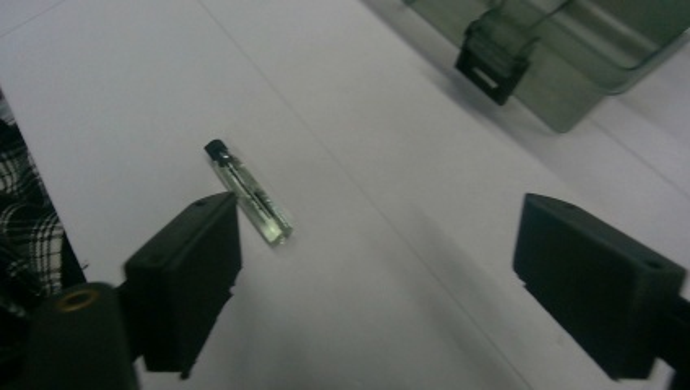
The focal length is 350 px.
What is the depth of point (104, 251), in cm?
14.4
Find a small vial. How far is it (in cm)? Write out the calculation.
Pixel: (248, 194)
Edge pixels: (209, 141), (284, 240)
Apparent span = sqrt((284 - 209)^2 + (240 - 141)^2) = 124 px
Physical span: about 5.3 cm
Depth = focal length * physical span / apparent span = 350 * 5.3 / 124 = 15.0 cm
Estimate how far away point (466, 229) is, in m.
0.134
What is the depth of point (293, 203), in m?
0.144
